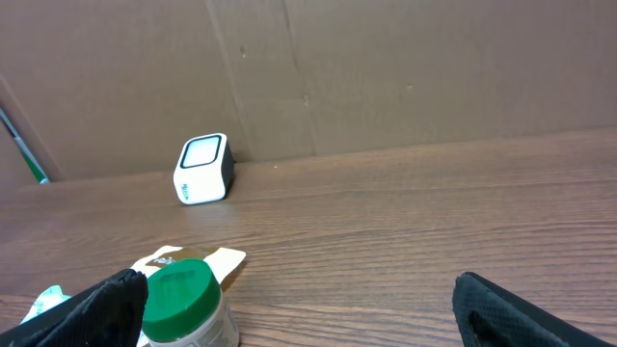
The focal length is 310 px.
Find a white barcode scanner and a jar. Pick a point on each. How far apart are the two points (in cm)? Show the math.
White barcode scanner: at (204, 168), depth ≈ 55.2 cm
Jar: at (187, 314), depth ≈ 23.4 cm
Offset across the image ≈ 14.5 cm
Depth offset = 55.2 − 23.4 = 31.8 cm
Total distance = √(offset across the image² + depth offset²) = √(14.5² + 31.8²) = 34.9 cm
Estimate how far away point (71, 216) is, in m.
0.643
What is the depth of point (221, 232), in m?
0.472
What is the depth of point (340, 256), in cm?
37.4
